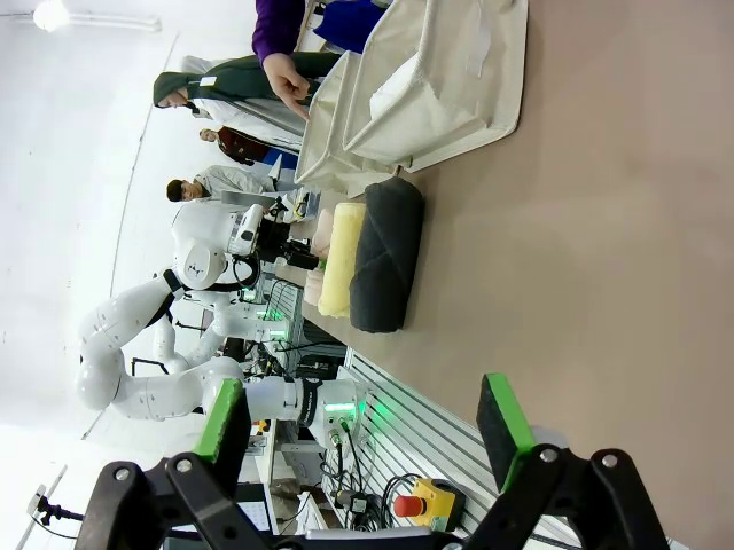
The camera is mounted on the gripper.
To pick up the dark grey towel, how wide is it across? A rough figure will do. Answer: 85 millimeters
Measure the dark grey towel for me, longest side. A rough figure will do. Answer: 215 millimeters
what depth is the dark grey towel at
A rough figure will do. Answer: 563 millimeters
